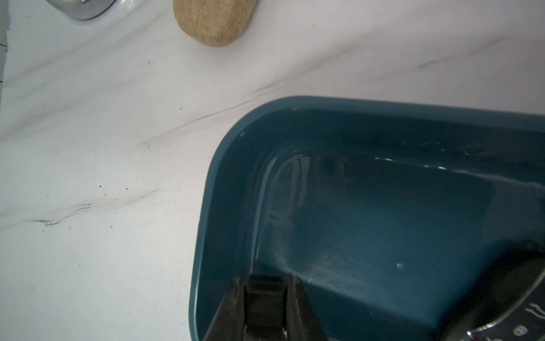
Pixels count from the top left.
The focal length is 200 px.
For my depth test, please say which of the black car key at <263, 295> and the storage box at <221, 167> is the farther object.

the storage box

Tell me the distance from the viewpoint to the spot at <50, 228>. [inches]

9.7 inches

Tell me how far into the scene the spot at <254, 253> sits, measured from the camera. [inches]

6.6 inches

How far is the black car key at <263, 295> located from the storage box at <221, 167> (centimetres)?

6.3 centimetres

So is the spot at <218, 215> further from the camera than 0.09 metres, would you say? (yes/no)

yes

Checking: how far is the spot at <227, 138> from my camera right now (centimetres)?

10.7 centimetres

